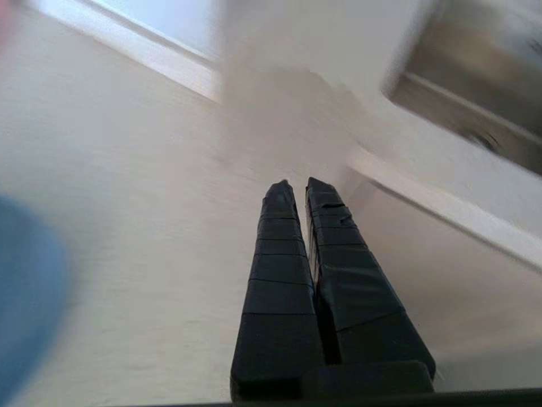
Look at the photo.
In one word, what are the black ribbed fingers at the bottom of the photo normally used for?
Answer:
Gripping
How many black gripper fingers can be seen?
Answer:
Two fingers
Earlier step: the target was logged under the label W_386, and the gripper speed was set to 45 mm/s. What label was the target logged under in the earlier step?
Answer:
The target was logged under the label W_386.
Which is the more faraway one, the spot at (189, 353) or the spot at (129, 25)?
Answer:
spot at (129, 25)
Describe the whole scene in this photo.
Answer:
A black gripper with two ribbed fingers points into a blurry, pale indoor space. A rounded blue object is partly visible at the left edge, and a metallic, recessed shape that looks like a sink is at the upper right. The surfaces around them are mostly white and beige.
Do you think the point at (149, 237) or the spot at (489, 213) is closer to the camera?
Answer:
point at (149, 237)
